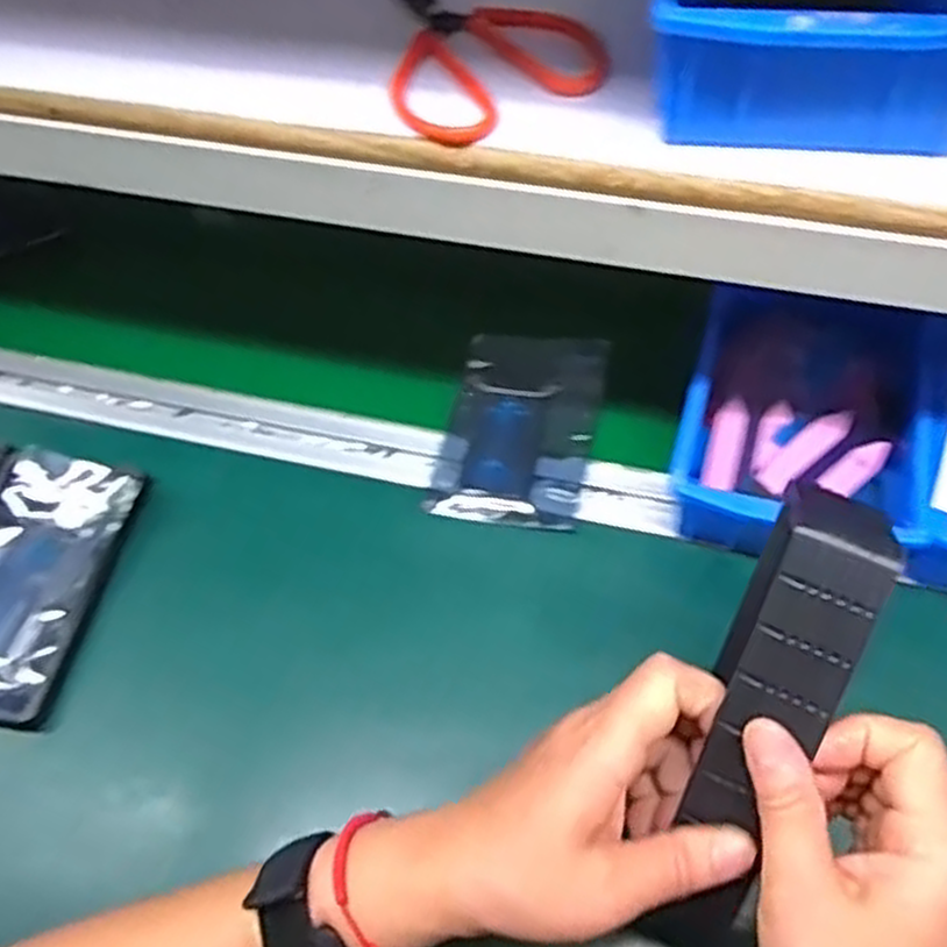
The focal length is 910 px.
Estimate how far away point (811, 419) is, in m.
0.512
